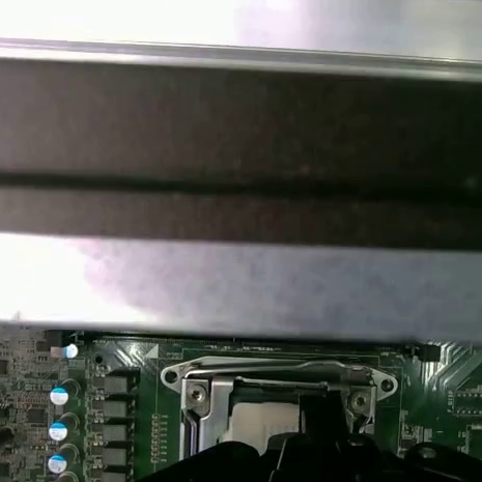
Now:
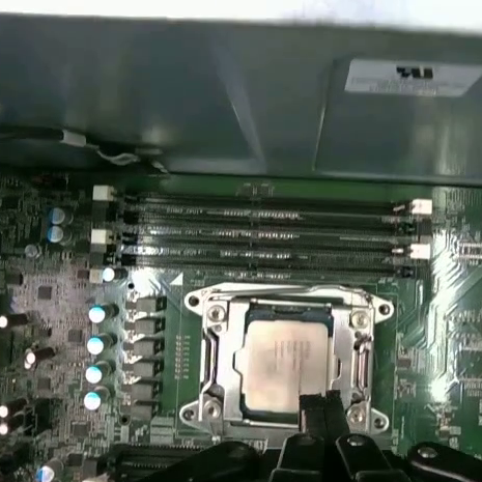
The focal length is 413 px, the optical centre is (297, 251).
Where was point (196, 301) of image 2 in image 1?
[173, 376]
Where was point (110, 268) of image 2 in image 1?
[73, 345]
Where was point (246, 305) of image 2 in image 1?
[230, 383]
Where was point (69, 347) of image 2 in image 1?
[30, 429]
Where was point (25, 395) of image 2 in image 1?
out of view
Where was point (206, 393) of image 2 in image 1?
hidden
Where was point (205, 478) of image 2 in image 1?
on the gripper
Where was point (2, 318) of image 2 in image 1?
out of view
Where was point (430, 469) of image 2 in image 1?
on the gripper
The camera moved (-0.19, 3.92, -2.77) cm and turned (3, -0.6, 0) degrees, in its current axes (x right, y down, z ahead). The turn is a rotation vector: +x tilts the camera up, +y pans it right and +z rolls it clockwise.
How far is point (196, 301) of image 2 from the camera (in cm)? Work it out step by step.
Same point in image 1: (173, 376)
Lens distortion: small
Corrected for the turn = (173, 376) rotated by (-3, 0.6, 0) degrees = (176, 400)
Disparity in y = 400 - 301 = 99 px
Pixels from centre = 400 - 251 = 149 px
Depth = (focal length · move down - pixels from centre · move ahead) / disparity = (413 · 3.92 - 149 · (-2.77)) / 99 = (1618.96 - (-412.73)) / 99 = 2031.69 / 99 = 20.5 cm
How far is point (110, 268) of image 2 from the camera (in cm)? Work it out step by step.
Same point in image 1: (73, 345)
Lens distortion: small
Corrected for the turn = (73, 345) rotated by (-3, 0.6, 0) degrees = (76, 367)
Disparity in y = 367 - 268 = 99 px
Pixels from centre = 367 - 251 = 116 px
Depth = (focal length · move down - pixels from centre · move ahead) / disparity = (413 · 3.92 - 116 · (-2.77)) / 99 = (1618.96 - (-321.32)) / 99 = 1940.28 / 99 = 19.6 cm
